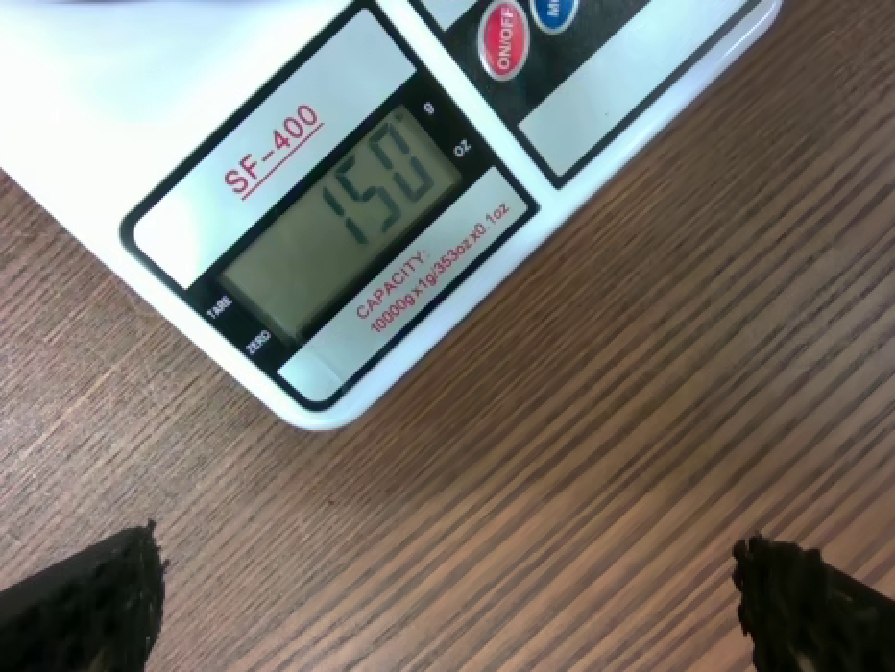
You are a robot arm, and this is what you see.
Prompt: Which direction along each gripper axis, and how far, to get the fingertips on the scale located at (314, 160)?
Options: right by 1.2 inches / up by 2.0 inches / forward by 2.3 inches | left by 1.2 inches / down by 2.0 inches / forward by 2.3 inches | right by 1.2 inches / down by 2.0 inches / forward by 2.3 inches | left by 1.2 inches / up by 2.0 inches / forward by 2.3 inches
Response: left by 1.2 inches / up by 2.0 inches / forward by 2.3 inches

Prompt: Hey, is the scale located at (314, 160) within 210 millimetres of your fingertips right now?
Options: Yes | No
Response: Yes

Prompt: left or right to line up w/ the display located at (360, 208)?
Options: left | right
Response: left

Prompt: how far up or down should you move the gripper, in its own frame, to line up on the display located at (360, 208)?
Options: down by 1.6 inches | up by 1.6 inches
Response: up by 1.6 inches

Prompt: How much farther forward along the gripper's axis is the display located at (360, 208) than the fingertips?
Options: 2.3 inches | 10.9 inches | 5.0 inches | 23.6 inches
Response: 2.3 inches

